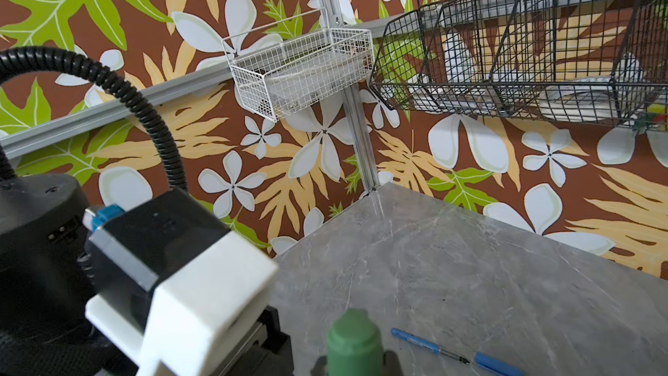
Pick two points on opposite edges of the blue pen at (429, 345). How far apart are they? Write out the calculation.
Real span ≈ 12.0 cm
Opposite edges: (391, 329), (469, 363)
Span in the image = √((469 - 391)² + (363 - 329)²) = 85 px
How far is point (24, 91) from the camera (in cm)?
49.3
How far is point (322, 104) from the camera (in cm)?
82.3
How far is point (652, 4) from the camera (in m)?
0.34
